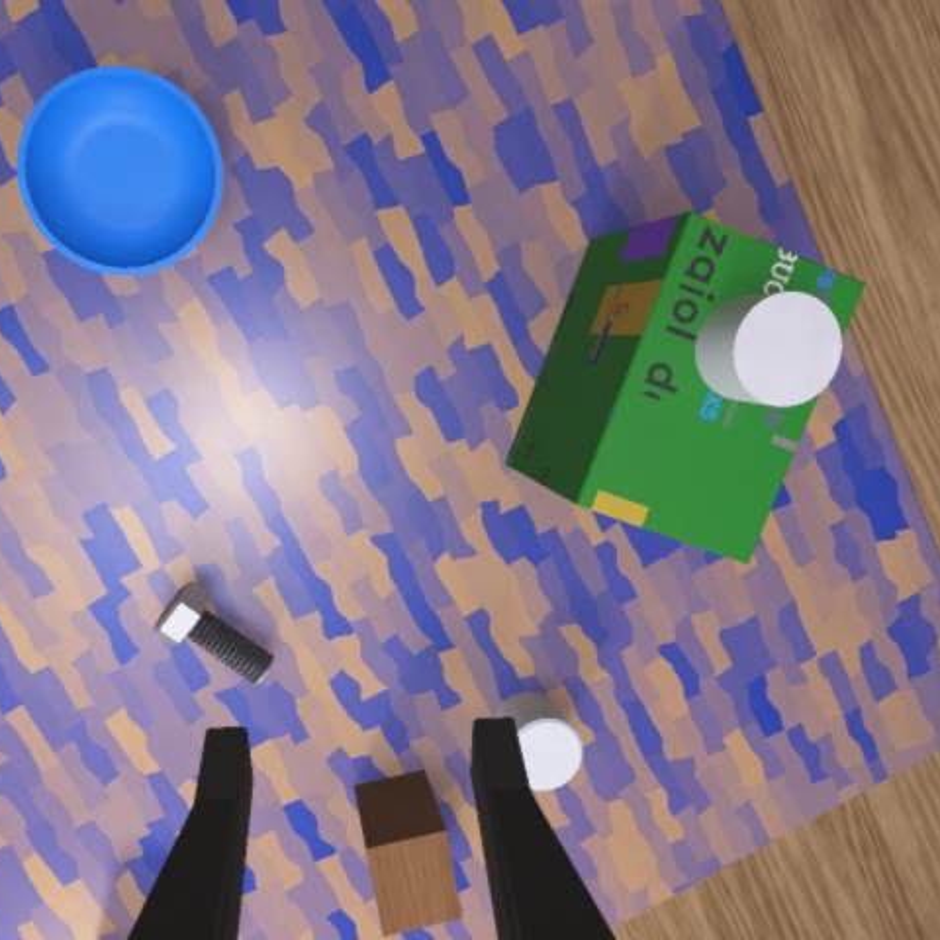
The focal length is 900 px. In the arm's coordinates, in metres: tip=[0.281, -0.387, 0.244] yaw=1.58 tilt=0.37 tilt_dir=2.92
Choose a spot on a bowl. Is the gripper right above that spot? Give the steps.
Bowl: pixel (120, 171)
Where the gripper would land: (300, 480)
Error right in the picture ≈ -0.068 m
Error up in the picture ≈ 0.131 m
Picture right, in the arm's axes = (cos(yaw), sin(yaw)) = (cos(1.58), sin(1.58)) = (-0.009, 1.000)
Picture up, in the arm's axes = (-sin(yaw), cos(yaw)) = (-1.000, -0.009)
Move = error right × picture right + error up × picture up = -0.068 × (-0.009, 1.000) + 0.131 × (-1.000, -0.009) = (-0.130, -0.069) m
Goal = tip + move = (0.281, -0.387) + (-0.130, -0.069) = (0.151, -0.456) m
Length of the move = √((-0.130)² + (-0.069)²) = 0.147 m
Lined up (within 0.02 m)? 0.147 ≥ 0.02, so no
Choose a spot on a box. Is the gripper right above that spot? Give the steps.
Box: pixel (649, 392)
Where the gripper would land: (300, 480)
Error right in the picture ≈ 0.117 m
Error up in the picture ≈ 0.041 m
Picture right, in the arm's axes = (cos(yaw), sin(yaw)) = (cos(1.58), sin(1.58)) = (-0.009, 1.000)
Picture up, in the arm's axes = (-sin(yaw), cos(yaw)) = (-1.000, -0.009)
Move = error right × picture right + error up × picture up = 0.117 × (-0.009, 1.000) + 0.041 × (-1.000, -0.009) = (-0.042, 0.117) m
Goal = tip + move = (0.281, -0.387) + (-0.042, 0.117) = (0.239, -0.270) m
Length of the move = √((-0.042)² + 0.117²) = 0.124 m
Lined up (within 0.02 m)? 0.124 ≥ 0.02, so no
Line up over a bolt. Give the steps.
Bolt: pixel (210, 633)
Where the gripper would land: (300, 480)
Error right in the picture ≈ -0.042 m
Error up in the picture ≈ -0.062 m
Picture right, in the arm's axes = (cos(yaw), sin(yaw)) = (cos(1.58), sin(1.58)) = (-0.009, 1.000)
Picture up, in the arm's axes = (-sin(yaw), cos(yaw)) = (-1.000, -0.009)
Move = error right × picture right + error up × picture up = -0.042 × (-0.009, 1.000) + (-0.062) × (-1.000, -0.009) = (0.062, -0.041) m
Goal = tip + move = (0.281, -0.387) + (0.062, -0.041) = (0.343, -0.428) m
Length of the move = √(0.062² + (-0.041)²) = 0.074 m
Lined up before the move (within 0.02 m)? 0.074 ≥ 0.02, so no
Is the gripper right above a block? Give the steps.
Block: pixel (408, 852)
Where the gripper would land: (300, 480)
Error right in the picture ≈ 0.037 m
Error up in the picture ≈ -0.148 m
Picture right, in the arm's axes = (cos(yaw), sin(yaw)) = (cos(1.58), sin(1.58)) = (-0.009, 1.000)
Picture up, in the arm's axes = (-sin(yaw), cos(yaw)) = (-1.000, -0.009)
Move = error right × picture right + error up × picture up = 0.037 × (-0.009, 1.000) + (-0.148) × (-1.000, -0.009) = (0.148, 0.038) m
Goal = tip + move = (0.281, -0.387) + (0.148, 0.038) = (0.429, -0.349) m
Length of the move = √(0.148² + 0.038²) = 0.153 m
Lined up (within 0.02 m)? 0.153 ≥ 0.02, so no
